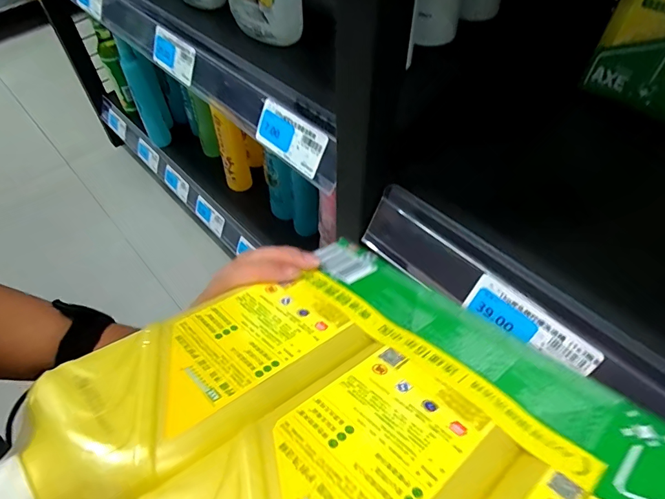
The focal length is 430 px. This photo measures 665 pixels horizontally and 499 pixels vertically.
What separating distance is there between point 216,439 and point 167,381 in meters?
0.04

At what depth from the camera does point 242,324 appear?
0.739 feet

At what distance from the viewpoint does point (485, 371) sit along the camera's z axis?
217 millimetres

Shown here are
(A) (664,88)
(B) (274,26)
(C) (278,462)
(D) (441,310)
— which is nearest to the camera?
(C) (278,462)

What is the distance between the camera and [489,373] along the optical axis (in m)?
0.22

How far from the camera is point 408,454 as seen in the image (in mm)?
173

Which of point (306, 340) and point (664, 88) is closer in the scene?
point (306, 340)

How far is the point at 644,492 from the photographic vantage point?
0.572 feet

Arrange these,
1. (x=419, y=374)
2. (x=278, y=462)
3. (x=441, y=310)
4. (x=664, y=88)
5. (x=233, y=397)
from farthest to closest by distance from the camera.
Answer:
(x=664, y=88)
(x=441, y=310)
(x=419, y=374)
(x=233, y=397)
(x=278, y=462)

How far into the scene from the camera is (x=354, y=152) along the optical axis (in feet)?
1.00

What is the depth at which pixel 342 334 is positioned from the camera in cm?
23.0

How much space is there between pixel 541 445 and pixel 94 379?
0.19 m

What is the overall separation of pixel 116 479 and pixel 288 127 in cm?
28.9

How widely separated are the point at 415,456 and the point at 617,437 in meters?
0.09

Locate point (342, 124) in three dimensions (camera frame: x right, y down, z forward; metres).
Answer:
(0.006, -0.086, 0.299)

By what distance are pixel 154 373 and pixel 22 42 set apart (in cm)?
159.9

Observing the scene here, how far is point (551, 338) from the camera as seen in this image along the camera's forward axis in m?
0.28

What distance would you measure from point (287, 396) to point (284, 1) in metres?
0.34

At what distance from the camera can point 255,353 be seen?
0.692ft

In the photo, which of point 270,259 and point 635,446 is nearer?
point 635,446

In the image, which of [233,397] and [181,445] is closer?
[181,445]

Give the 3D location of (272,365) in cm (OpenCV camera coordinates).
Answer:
(-2.9, 5.5, 20.4)

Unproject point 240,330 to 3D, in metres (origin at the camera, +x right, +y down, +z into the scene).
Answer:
(-0.048, 0.042, 0.222)
